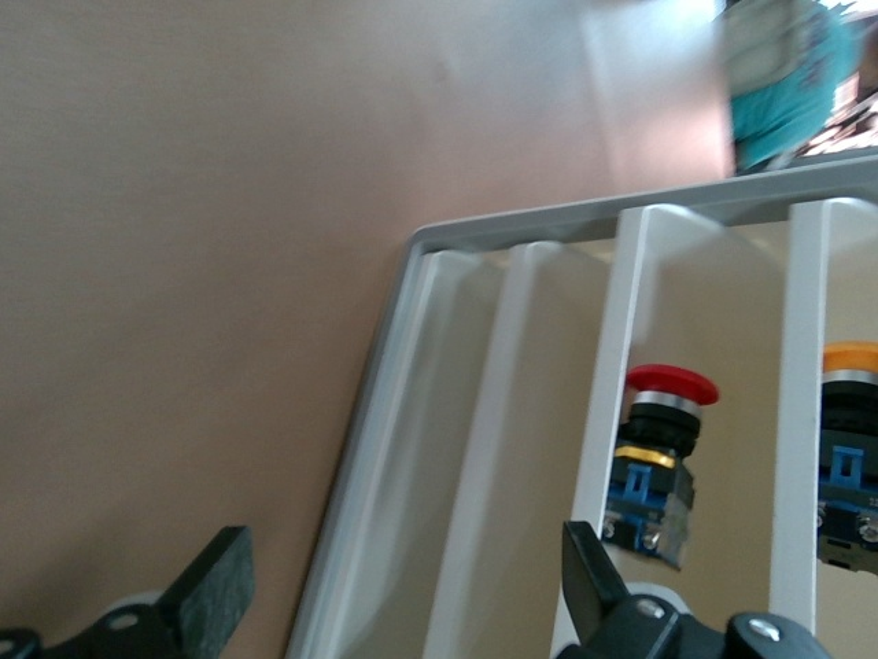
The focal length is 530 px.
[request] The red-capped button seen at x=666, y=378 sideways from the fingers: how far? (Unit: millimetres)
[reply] 102 mm right
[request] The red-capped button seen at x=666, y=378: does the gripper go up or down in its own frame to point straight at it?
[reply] up
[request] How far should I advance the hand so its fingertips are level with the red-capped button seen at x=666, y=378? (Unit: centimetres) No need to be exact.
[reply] 6 cm
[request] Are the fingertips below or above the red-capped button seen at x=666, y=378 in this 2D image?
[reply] below
